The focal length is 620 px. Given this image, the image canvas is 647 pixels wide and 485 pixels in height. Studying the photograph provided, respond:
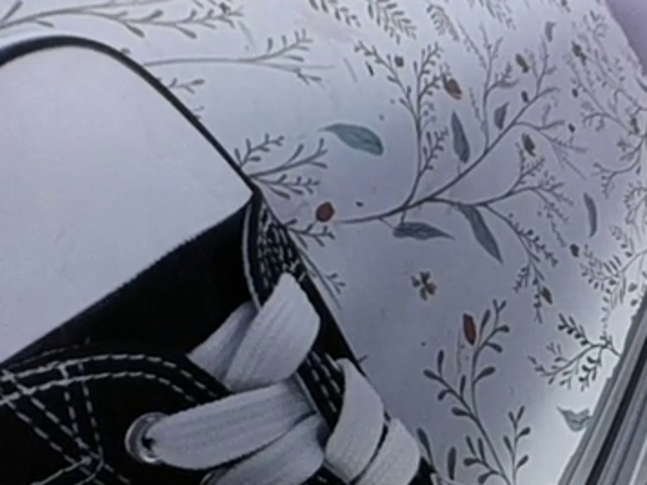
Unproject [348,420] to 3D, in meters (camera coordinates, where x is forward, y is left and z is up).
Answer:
(0.106, -0.004, -0.031)

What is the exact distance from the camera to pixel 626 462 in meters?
0.260

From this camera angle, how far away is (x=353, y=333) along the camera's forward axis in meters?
0.181

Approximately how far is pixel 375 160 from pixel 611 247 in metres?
0.177

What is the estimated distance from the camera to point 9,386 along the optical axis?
0.086 m

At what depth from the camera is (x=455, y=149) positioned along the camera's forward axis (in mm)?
245

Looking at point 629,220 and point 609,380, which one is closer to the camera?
point 609,380

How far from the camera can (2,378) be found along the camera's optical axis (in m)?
0.086

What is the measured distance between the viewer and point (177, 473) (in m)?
0.100

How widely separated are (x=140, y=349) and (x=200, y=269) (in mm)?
18

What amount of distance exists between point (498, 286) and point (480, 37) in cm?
13.4

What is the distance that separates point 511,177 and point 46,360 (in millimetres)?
224

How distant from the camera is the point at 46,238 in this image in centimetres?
9.3

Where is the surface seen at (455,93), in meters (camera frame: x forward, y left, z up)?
(0.259, -0.056, 0.065)

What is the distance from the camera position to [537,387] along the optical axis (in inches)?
9.06

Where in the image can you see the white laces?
(309, 442)

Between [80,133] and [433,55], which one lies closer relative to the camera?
[80,133]

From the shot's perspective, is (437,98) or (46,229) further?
(437,98)
